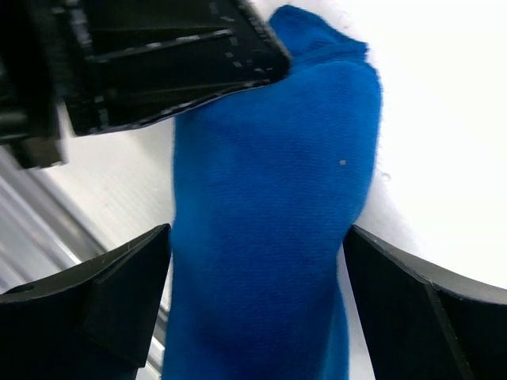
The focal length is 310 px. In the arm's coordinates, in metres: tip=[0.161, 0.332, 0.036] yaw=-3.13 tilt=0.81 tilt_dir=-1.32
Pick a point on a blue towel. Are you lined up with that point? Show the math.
Blue towel: at (273, 160)
Where the gripper would land, going straight down: (256, 232)
Gap right in the picture ≈ 0.012 m
Gap up in the picture ≈ 0.034 m
Picture right, in the arm's axes = (cos(yaw), sin(yaw)) = (cos(-3.13), sin(-3.13)) = (-1.000, -0.012)
Picture up, in the arm's axes = (-sin(yaw), cos(yaw)) = (0.012, -1.000)
Move = gap right × picture right + gap up × picture up = 0.012 × (-1.000, -0.012) + 0.034 × (0.012, -1.000) = (-0.012, -0.034) m
Goal = tip + move = (0.161, 0.332) + (-0.012, -0.034) = (0.149, 0.298) m
Distance to move = √((-0.012)² + (-0.034)²) = 0.036 m
Lined up (within 0.02 m)? 0.036 ≥ 0.02, so no
